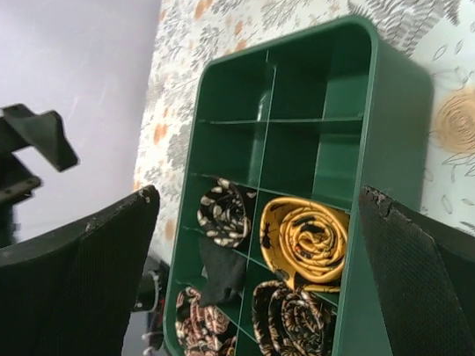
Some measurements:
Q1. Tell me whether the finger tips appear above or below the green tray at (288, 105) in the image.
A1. In the image, the finger tips are below the green tray at (288, 105).

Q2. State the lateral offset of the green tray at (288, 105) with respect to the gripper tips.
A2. From here, 2.6 centimetres right.

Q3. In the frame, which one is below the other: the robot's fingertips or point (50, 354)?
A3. Point (50, 354) appears below the robot's fingertips in the frame.

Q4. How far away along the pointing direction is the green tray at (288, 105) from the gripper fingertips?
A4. Roughly 14.8 centimetres ahead of the tips.

